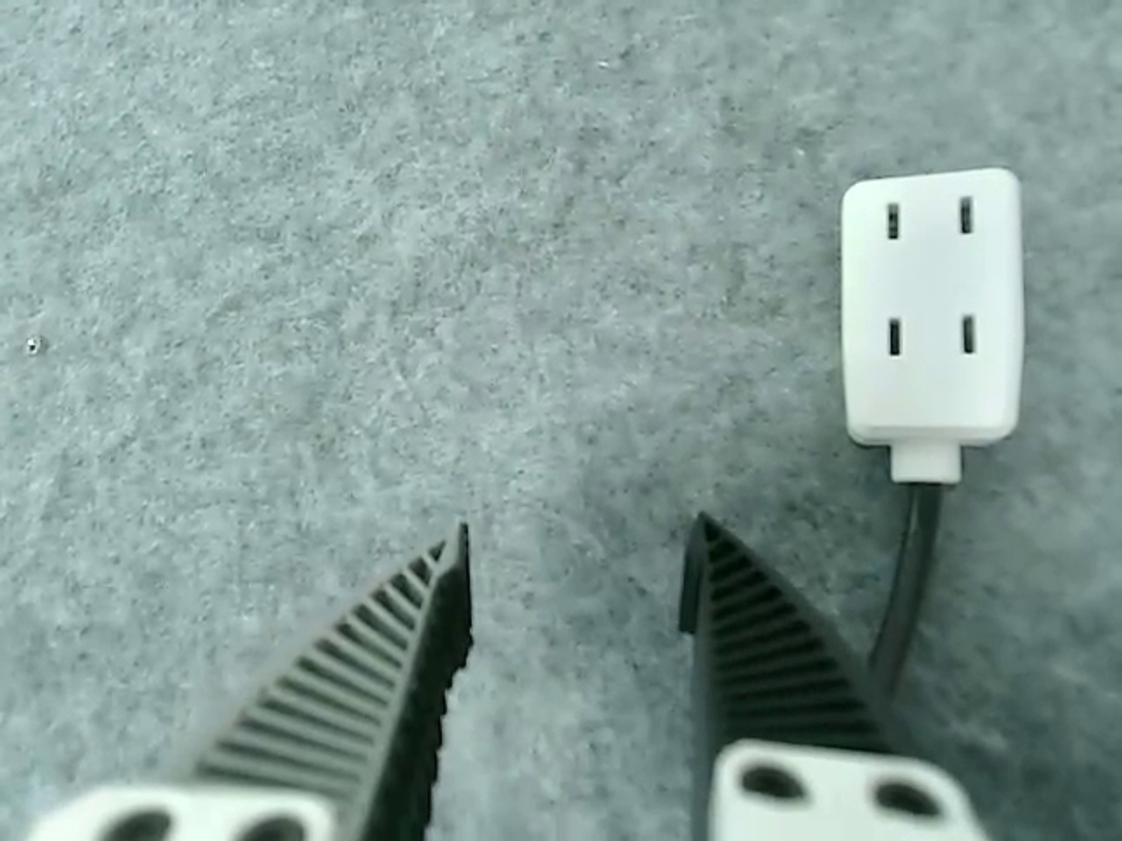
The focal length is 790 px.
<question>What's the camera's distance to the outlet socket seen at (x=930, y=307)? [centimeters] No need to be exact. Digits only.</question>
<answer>14</answer>
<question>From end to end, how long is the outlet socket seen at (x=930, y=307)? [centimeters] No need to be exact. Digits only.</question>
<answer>6</answer>
